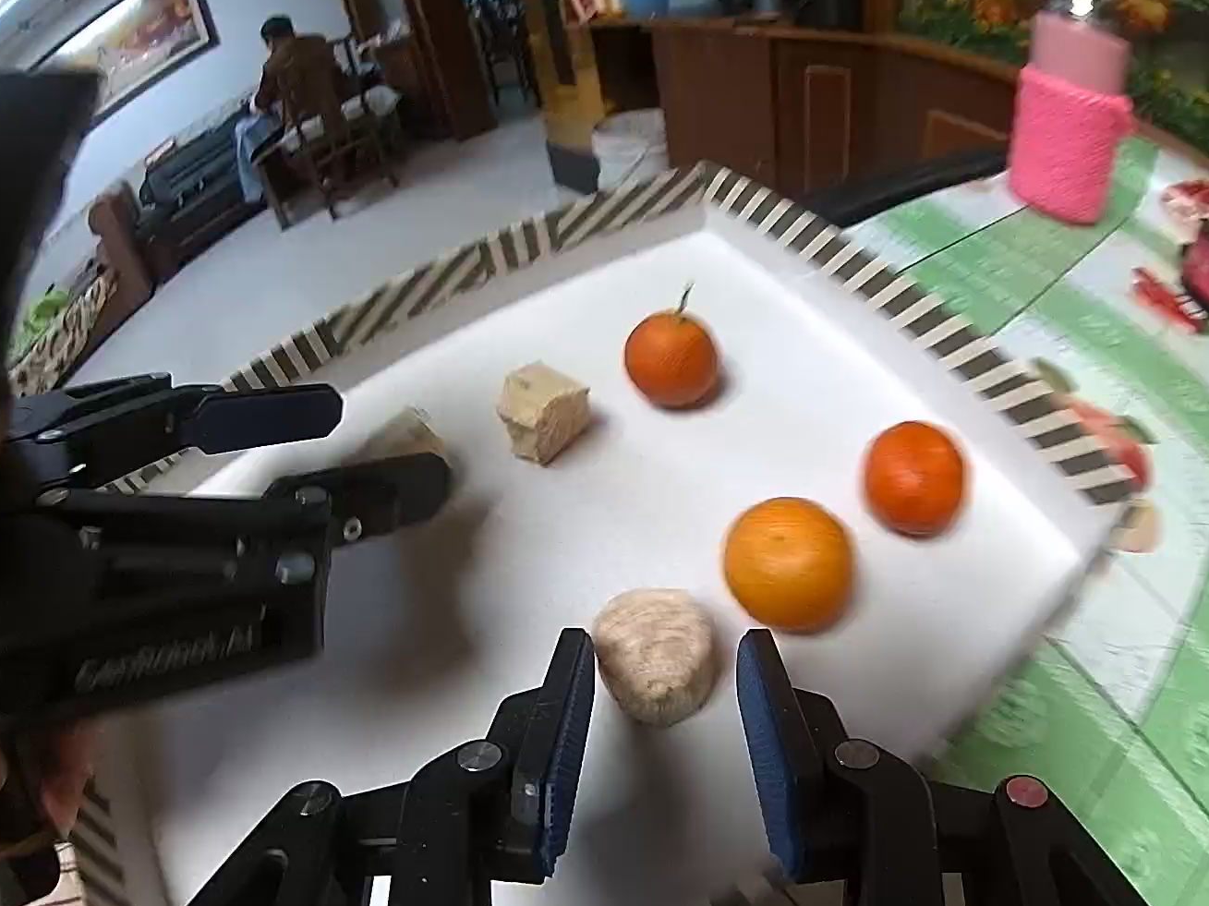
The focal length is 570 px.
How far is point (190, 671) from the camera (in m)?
0.07
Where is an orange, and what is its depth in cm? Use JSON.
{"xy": [787, 554], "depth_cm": 12.8}
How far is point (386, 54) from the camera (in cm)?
247.4
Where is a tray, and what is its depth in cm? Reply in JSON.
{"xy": [448, 616], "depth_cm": 15.5}
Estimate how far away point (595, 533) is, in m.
0.17
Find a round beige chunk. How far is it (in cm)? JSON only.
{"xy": [653, 637], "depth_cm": 12.8}
